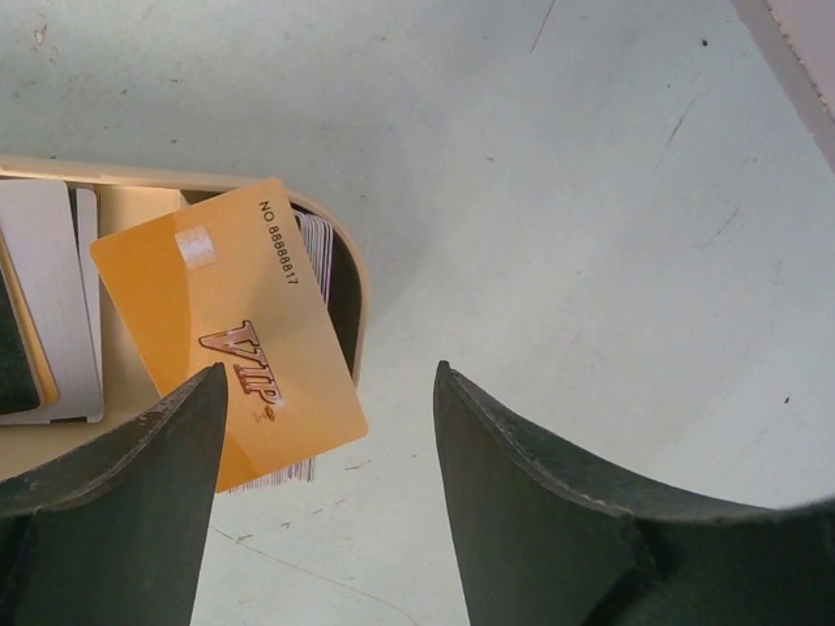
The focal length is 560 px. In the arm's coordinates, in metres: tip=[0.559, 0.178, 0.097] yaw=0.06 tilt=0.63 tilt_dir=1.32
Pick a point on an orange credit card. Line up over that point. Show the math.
Orange credit card: at (205, 270)
Spot straight below the gripper: (317, 355)
Error right in the picture ~ -0.030 m
Error up in the picture ~ 0.026 m
Picture right, in the arm's axes = (cos(yaw), sin(yaw)) = (cos(0.06), sin(0.06)) = (0.998, 0.060)
Picture up, in the arm's axes = (-sin(yaw), cos(yaw)) = (-0.060, 0.998)
Move = error right * picture right + error up * picture up = -0.030 * (0.998, 0.060) + 0.026 * (-0.060, 0.998) = (-0.032, 0.024) m
Target = tip + move = (0.559, 0.178) + (-0.032, 0.024) = (0.527, 0.202) m
Distance to move = sqrt((-0.032)**2 + 0.024**2) = 0.040 m
Lined up already (within 0.02 m)? 0.040 >= 0.02, so no
